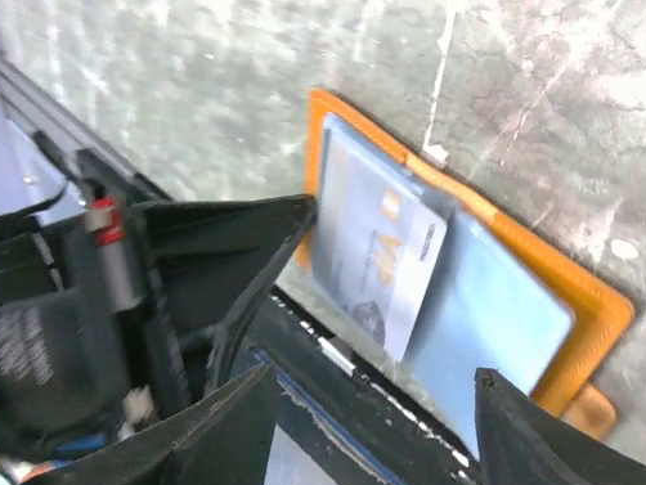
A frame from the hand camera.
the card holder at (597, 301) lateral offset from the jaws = Right by 7.4 centimetres.
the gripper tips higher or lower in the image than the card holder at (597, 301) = Lower.
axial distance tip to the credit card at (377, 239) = 9.2 centimetres.
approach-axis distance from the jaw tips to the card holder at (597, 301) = 3.9 centimetres.
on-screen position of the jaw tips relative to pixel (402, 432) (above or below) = Above.
